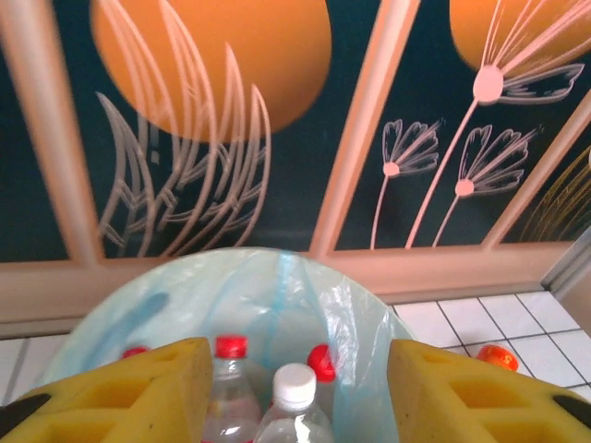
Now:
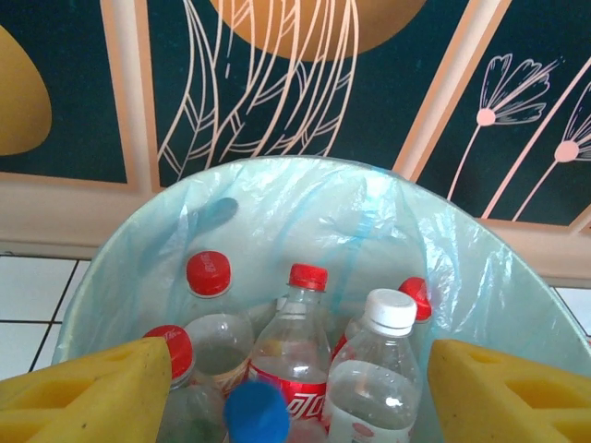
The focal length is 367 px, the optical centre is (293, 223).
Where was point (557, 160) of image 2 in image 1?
[458, 194]
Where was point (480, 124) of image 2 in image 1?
[387, 174]
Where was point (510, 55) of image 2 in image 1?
[400, 121]
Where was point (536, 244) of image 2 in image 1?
[457, 262]
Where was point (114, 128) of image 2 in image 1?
[52, 215]
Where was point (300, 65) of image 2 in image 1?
[220, 145]
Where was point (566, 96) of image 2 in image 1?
[453, 146]
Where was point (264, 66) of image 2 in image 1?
[187, 150]
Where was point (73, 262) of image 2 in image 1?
[21, 341]
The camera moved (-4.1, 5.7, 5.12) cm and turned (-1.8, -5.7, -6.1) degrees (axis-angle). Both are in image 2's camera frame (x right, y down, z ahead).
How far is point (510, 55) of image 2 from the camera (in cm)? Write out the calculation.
Same point in image 1: (400, 121)
Lens distortion: small
Corrected for the turn = (400, 121) rotated by (1.8, 5.7, 6.1) degrees = (454, 119)
Parallax in y = 119 - 55 = 64 px
Pixels from centre = 119 - 223 = -104 px
Depth = (focal length × move down - pixels from centre × move ahead) / parallax = (367 × 5.7 - (-104) × 5.12) / 64 = (2091.9 - (-532.48)) / 64 = 2624.38 / 64 = 41.0 cm
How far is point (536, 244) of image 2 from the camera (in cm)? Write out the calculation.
Same point in image 1: (457, 262)
Lens distortion: small
Corrected for the turn = (457, 262) rotated by (1.8, 5.7, 6.1) degrees = (497, 272)
Parallax in x = 497 - 536 = -39 px
Pixels from centre = 497 - 293 = 204 px
Depth = (focal length × move right - pixels from centre × move ahead) / parallax = (367 × (-4.1) - 204 × 5.12) / (-39) = (-1504.7 - 1044.48) / (-39) = -2549.18 / (-39) = 65.4 cm
